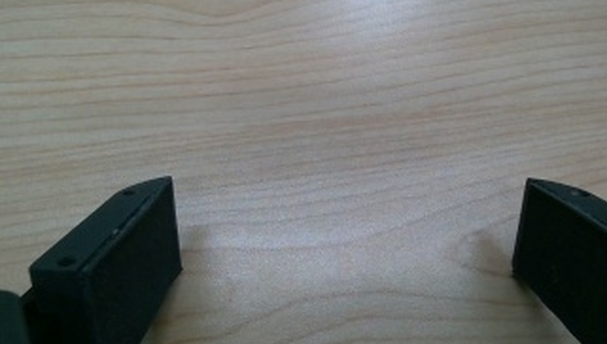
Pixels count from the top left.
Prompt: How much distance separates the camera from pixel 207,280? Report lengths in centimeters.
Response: 10.1

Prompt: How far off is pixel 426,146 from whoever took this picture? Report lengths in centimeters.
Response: 11.8

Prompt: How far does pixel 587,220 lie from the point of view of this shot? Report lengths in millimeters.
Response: 69

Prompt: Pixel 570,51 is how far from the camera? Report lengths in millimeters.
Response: 134

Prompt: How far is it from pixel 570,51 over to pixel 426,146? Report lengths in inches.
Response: 2.5

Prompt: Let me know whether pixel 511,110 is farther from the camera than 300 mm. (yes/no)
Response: no

